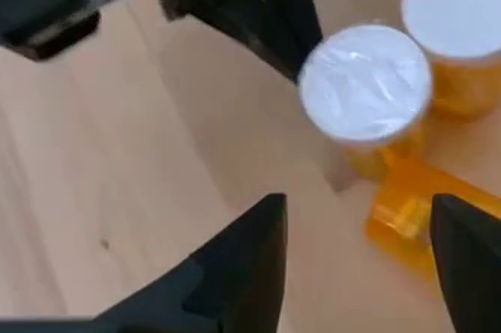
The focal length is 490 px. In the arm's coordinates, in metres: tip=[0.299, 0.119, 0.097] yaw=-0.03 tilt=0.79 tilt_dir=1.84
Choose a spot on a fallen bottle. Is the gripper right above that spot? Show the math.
Fallen bottle: pixel (407, 209)
Going straight down, the gripper lands at: (417, 257)
Gap right in the image: about -0.003 m
Gap up in the image: about 0.018 m
Image right, in the arm's axes = (cos(yaw), sin(yaw)) = (cos(-0.03), sin(-0.03)) = (1.000, -0.030)
Image up, in the arm's axes = (-sin(yaw), cos(yaw)) = (0.030, 1.000)
Move = gap right * image right + gap up * image up = -0.003 * (1.000, -0.030) + 0.018 * (0.030, 1.000) = (-0.002, 0.018) m
New position = tip + move = (0.299, 0.119) + (-0.002, 0.018) = (0.297, 0.137) m
Length of the move = sqrt((-0.002)^2 + 0.018^2) = 0.018 m
Lined up (within 0.02 m)? 0.018 < 0.02, so yes
